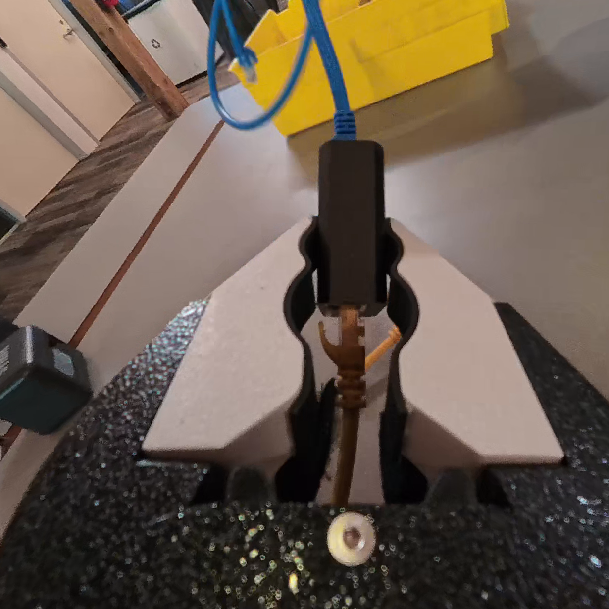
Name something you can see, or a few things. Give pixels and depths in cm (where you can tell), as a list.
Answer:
- counter [592,224]: 21.8 cm
- blue cord [309,18]
- brown cord [348,368]
- little switch [351,224]: 11.6 cm

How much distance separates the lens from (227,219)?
0.450m

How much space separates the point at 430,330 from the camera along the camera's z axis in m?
0.083

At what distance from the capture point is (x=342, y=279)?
0.370 feet

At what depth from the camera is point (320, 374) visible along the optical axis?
0.855 feet

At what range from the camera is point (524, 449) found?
63 mm

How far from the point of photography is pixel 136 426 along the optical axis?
2.84 inches

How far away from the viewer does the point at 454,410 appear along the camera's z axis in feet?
0.226

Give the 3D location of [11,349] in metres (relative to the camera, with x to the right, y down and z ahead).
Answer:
(-0.232, 0.032, 0.358)

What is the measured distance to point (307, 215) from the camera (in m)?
0.376

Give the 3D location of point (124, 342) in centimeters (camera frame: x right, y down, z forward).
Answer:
(-16.2, 3.2, 39.8)

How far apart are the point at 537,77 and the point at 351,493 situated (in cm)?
37.4

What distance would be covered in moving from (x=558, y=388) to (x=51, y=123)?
4.945 m

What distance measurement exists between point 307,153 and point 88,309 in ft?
0.986
